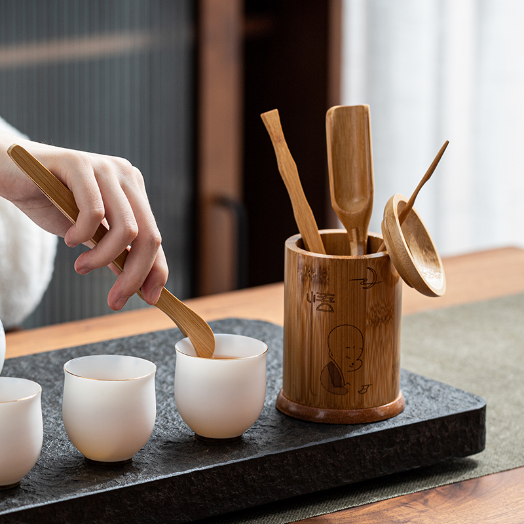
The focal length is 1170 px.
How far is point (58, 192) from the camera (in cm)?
63.5
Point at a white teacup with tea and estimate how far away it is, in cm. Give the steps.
Pixel: (221, 386)
Edges: (201, 438), (240, 336)
Size in pixels = √((240 − 201)² + (438 − 336)²) = 109 px
Physical size ≈ 6.1 cm
Depth = focal length × physical size / size in pixels = 1170 × 6.1 / 109 = 65.5 cm
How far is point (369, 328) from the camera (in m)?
0.685
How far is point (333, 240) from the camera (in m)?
0.741
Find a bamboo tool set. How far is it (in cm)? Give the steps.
Pixel: (348, 283)
Edges: (345, 422), (358, 105)
Size in pixels = √((358 − 345)² + (422 − 105)²) = 317 px
Physical size ≈ 18.8 cm
Depth = focal length × physical size / size in pixels = 1170 × 18.8 / 317 = 69.4 cm
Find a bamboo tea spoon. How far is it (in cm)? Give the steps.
Pixel: (72, 211)
Edges: (11, 146), (213, 350)
Size in pixels = √((213 − 11)² + (350 − 146)²) = 287 px
Physical size ≈ 16.3 cm
Depth = focal length × physical size / size in pixels = 1170 × 16.3 / 287 = 66.4 cm
